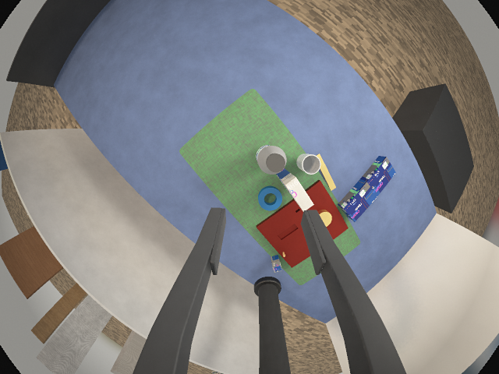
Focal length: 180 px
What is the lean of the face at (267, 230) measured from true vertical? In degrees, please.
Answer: 90 deg.
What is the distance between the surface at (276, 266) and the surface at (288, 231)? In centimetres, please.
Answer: 10.4 cm.
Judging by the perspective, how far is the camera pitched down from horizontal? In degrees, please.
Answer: 77 deg.
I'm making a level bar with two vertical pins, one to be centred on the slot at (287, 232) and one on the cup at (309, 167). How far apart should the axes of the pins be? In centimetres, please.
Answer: 19.3 cm.
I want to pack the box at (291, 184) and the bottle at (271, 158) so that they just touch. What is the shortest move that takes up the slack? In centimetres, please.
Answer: 1.5 cm.
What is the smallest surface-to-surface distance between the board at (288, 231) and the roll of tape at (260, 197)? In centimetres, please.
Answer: 1.2 cm.
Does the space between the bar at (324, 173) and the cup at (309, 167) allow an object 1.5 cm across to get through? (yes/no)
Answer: No.
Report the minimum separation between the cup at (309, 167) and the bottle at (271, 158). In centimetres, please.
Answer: 4.9 cm.
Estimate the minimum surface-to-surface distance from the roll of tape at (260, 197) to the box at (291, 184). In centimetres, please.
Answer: 1.8 cm.
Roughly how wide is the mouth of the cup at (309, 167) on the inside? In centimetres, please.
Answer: 4.2 cm.
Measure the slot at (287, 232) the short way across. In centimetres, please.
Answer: 1.9 cm.
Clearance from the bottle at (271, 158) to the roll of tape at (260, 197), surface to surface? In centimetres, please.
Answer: 5.0 cm.
